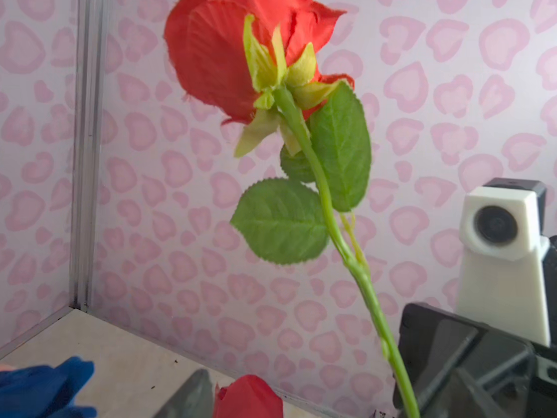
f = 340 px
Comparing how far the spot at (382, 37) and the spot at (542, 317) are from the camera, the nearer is the spot at (542, 317).
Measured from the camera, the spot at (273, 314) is 75 cm away.
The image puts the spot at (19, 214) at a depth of 68 cm.
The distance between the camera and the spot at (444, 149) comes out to 54 cm.
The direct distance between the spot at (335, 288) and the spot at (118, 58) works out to 60 cm.
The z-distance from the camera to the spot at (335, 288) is 69 cm.
